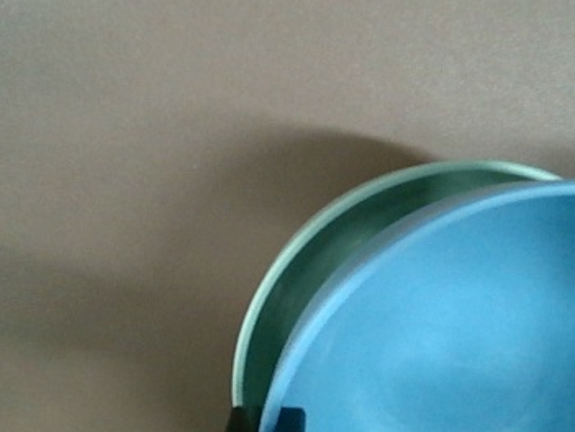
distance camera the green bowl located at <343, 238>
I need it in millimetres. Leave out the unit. 201
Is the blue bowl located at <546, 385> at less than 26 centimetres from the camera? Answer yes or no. yes
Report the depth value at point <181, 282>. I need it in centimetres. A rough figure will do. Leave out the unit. 23
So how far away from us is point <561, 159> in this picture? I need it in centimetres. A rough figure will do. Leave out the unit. 23
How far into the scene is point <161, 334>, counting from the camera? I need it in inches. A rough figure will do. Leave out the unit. 9
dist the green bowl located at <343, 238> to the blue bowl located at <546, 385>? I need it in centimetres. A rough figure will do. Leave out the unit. 8
